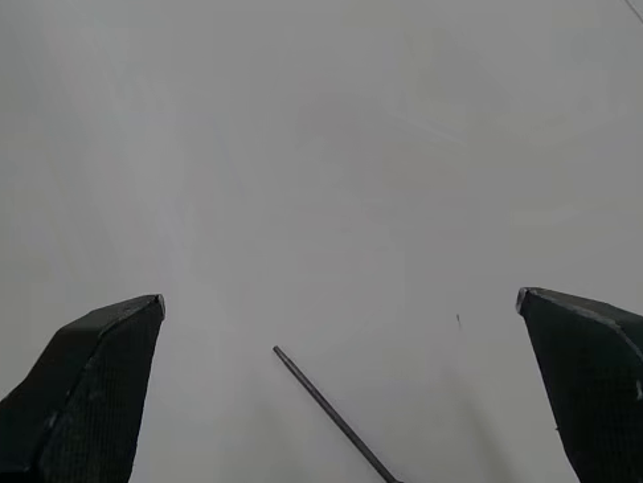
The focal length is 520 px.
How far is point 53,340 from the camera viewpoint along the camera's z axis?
0.072 meters

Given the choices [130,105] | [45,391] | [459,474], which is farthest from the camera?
[130,105]

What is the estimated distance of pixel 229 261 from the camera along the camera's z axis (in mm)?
214

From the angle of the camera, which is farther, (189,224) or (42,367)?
(189,224)

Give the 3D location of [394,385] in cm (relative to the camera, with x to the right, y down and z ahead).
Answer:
(2.8, 5.6, 20.1)

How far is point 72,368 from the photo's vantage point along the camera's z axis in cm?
6.5

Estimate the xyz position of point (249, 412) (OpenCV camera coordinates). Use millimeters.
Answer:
(-27, 64, 192)

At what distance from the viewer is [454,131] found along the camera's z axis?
25.1cm

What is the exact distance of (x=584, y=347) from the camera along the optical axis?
0.082m

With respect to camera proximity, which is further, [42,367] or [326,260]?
[326,260]

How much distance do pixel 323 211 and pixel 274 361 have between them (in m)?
0.069

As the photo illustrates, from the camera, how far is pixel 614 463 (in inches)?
2.90

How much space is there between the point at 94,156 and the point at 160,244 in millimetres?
53

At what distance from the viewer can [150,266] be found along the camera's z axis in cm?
21.0

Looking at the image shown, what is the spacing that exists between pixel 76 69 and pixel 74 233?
8.7cm

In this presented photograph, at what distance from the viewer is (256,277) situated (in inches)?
8.42

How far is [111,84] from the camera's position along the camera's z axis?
24.4 centimetres

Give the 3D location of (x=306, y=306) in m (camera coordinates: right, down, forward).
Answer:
(-0.006, 0.027, 0.212)

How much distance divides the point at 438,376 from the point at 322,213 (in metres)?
0.082

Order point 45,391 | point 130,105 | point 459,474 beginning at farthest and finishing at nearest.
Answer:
point 130,105
point 459,474
point 45,391

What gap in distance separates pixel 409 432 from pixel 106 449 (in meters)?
0.145

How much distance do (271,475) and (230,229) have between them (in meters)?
0.099

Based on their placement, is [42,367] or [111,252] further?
[111,252]
